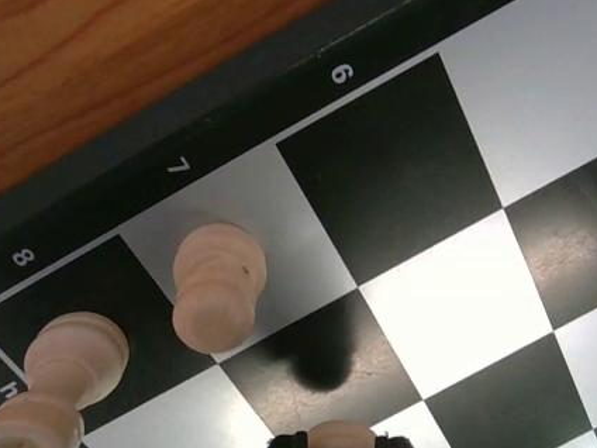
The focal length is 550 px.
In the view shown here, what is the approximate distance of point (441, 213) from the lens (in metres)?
0.102

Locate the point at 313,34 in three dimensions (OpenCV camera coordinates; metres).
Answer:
(0.003, -0.031, 0.092)

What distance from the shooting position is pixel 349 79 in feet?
0.308

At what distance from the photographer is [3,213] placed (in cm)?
9.8

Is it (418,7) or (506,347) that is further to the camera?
(506,347)

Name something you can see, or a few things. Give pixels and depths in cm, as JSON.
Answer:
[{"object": "board", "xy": [569, 238], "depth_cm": 10.6}]

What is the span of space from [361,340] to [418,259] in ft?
0.066

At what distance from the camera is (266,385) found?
111 millimetres

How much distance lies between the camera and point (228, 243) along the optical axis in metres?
0.094

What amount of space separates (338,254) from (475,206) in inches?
1.08

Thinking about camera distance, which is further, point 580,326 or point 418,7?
point 580,326

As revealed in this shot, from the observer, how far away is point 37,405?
0.079 metres

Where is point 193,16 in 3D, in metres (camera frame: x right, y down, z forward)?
(-0.019, -0.037, 0.104)

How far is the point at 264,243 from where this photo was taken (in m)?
0.102

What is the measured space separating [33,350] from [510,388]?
0.096 metres

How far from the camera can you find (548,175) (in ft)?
0.333

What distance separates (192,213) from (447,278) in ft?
0.164
